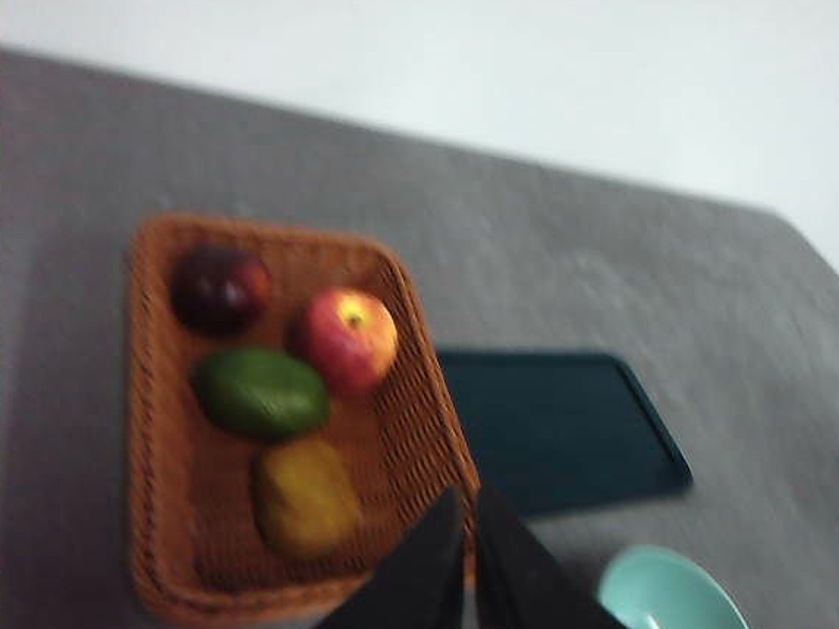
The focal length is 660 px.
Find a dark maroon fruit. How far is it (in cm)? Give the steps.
Pixel: (219, 282)
Opposite edges: (220, 247), (220, 333)
Span in the image = 333 - 247 = 86 px
Physical span ≈ 5.9 cm
Distance = focal length × physical span / span in the image = 660 × 5.9 / 86 = 45.3 cm
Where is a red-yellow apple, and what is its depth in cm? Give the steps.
Pixel: (346, 333)
Opposite edges: (312, 300), (384, 375)
Span in the image = √((384 - 312)² + (375 - 300)²) = 104 px
Physical span ≈ 7.0 cm
Distance = focal length × physical span / span in the image = 660 × 7.0 / 104 = 44.4 cm
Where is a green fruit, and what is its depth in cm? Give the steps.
Pixel: (258, 392)
Opposite edges: (197, 393), (326, 393)
Span in the image = 326 - 197 = 129 px
Physical span ≈ 7.8 cm
Distance = focal length × physical span / span in the image = 660 × 7.8 / 129 = 39.9 cm
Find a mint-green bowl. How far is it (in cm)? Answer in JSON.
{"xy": [666, 600], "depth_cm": 47.3}
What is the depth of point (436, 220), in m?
0.715
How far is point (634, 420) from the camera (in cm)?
63.0
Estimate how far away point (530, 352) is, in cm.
62.8
